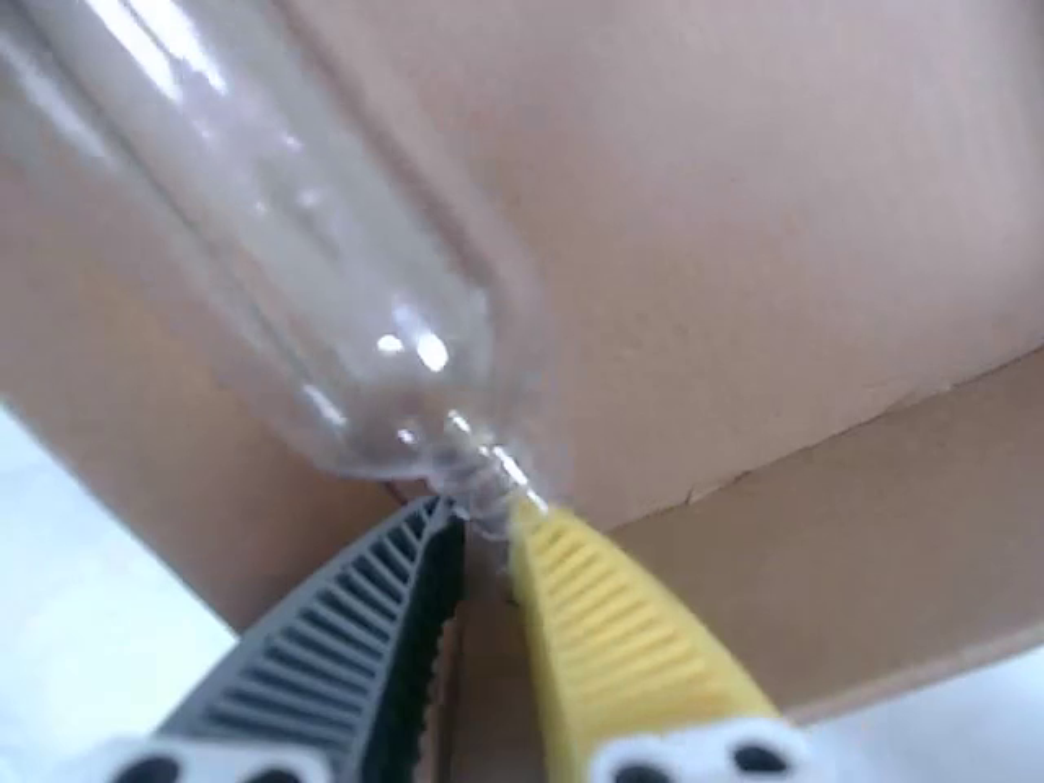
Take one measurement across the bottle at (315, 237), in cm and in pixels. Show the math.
Physical size ~ 5.3 cm
Opposite edges: (200, 299), (449, 166)
Size in the image = sqrt((449 - 200)**2 + (299 - 166)**2) = 282 px
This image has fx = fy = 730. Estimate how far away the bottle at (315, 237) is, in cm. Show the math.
Depth = focal length * physical size / size in the image = 730 * 5.3 / 282 = 13.7 cm
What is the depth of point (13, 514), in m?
0.154
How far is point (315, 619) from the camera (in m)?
0.110
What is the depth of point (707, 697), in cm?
9.8
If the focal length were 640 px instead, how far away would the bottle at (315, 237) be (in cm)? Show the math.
Depth = focal length * physical size / size in the image = 640 * 5.3 / 282 = 12.0 cm
